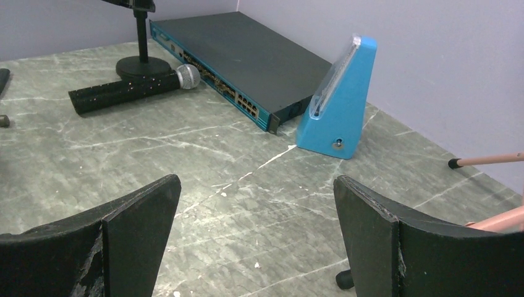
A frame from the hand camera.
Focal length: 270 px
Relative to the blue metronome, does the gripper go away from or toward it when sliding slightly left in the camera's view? away from
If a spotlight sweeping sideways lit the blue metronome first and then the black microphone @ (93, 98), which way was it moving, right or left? left
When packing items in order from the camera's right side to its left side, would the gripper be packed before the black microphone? yes
